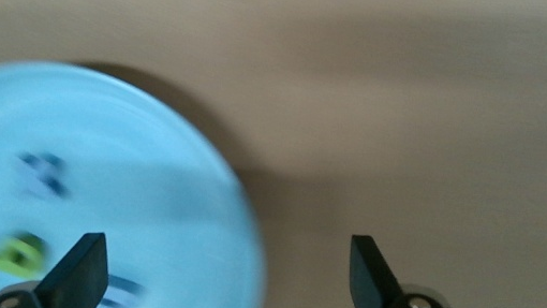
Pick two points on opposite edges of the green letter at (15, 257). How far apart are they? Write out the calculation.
Physical size ≈ 2.5 cm
Opposite edges: (10, 274), (24, 233)
Apparent size = √((24 - 10)² + (274 - 233)²) = 43 px
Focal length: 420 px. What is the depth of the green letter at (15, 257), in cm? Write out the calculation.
Distance = focal length · physical size / apparent size = 420 · 2.5 / 43 = 24.4 cm
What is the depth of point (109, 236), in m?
0.23
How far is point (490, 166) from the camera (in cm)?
20.8
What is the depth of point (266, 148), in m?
0.21
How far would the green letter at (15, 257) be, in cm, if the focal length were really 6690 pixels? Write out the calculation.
Distance = focal length · physical size / apparent size = 6690 · 2.5 / 43 = 389.0 cm
